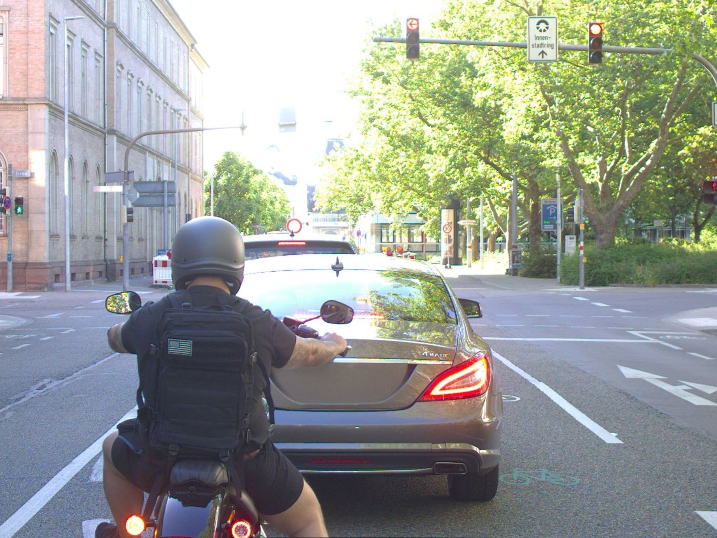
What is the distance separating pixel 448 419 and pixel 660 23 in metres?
44.4

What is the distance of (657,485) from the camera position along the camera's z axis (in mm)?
9775

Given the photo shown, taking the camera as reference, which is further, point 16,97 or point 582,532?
point 16,97

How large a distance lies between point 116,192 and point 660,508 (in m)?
52.4

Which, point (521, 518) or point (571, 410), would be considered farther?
point (571, 410)

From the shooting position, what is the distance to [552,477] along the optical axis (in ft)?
33.0

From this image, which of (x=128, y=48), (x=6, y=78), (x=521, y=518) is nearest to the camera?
(x=521, y=518)

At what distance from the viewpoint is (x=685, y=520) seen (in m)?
8.60

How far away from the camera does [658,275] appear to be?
2100 inches

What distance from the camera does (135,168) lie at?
62987 mm

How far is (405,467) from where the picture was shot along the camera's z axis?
7904 millimetres

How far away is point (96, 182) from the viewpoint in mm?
55115

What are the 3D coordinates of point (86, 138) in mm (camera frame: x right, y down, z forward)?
(-9448, -4510, 53310)

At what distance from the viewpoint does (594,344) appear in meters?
23.9

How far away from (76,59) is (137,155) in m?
12.5

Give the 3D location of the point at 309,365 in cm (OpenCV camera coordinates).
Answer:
(-17, 34, 542)

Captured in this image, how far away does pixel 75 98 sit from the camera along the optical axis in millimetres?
51272

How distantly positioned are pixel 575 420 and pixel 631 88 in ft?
125

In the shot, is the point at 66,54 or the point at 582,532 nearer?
the point at 582,532

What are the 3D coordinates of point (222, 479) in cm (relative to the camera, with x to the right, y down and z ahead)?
(-43, 66, 482)

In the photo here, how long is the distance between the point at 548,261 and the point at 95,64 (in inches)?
1008

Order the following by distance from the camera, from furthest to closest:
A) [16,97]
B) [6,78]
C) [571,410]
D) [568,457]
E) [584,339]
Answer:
1. [6,78]
2. [16,97]
3. [584,339]
4. [571,410]
5. [568,457]

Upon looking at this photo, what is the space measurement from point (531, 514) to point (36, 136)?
41477 millimetres
